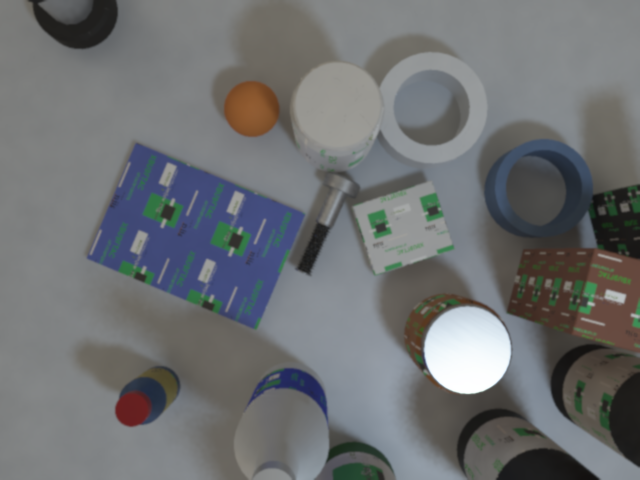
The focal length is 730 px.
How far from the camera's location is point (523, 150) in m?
0.726

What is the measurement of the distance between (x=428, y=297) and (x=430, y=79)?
229 mm

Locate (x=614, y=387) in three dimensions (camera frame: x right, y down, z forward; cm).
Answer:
(25.1, 12.6, 62.2)

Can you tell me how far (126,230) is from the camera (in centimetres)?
76.2

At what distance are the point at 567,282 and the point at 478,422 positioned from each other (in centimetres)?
20.6

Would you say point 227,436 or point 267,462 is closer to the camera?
point 267,462

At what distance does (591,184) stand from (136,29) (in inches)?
19.57

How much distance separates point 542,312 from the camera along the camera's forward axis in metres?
0.654

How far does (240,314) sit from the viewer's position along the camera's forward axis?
0.761 meters

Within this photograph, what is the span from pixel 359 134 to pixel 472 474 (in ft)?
1.107

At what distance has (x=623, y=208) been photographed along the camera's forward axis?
0.684 metres

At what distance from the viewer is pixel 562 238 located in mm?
772

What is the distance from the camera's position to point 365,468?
2.213ft

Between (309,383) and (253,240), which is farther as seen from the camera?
(253,240)

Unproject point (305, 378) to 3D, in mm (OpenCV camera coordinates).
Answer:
(-14, 131, 692)

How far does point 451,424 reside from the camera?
76.9 centimetres

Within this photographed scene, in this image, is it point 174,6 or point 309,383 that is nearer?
point 309,383
